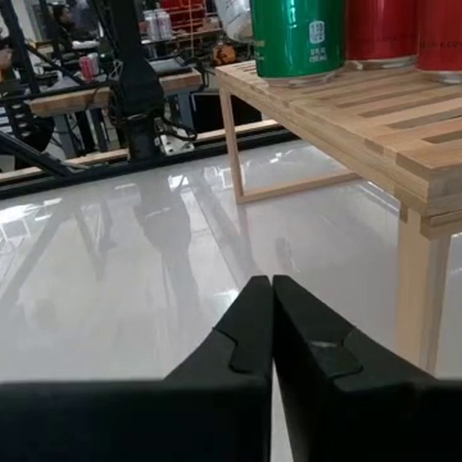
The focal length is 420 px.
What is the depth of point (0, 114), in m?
2.061
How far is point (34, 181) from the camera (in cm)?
72.4
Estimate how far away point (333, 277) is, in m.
0.380
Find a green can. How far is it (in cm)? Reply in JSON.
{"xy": [298, 25], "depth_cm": 27.2}
